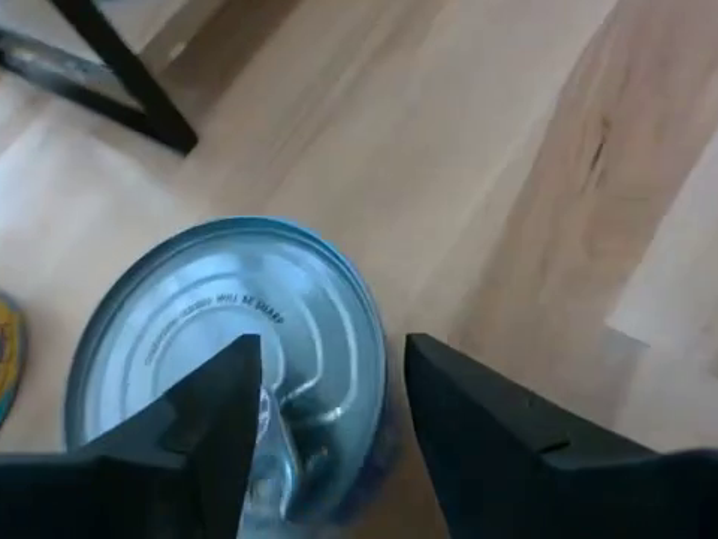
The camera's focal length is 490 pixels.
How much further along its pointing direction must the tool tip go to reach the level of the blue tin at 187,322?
That'd be 2.1 centimeters.
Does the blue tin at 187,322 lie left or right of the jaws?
Going by the photo, left.
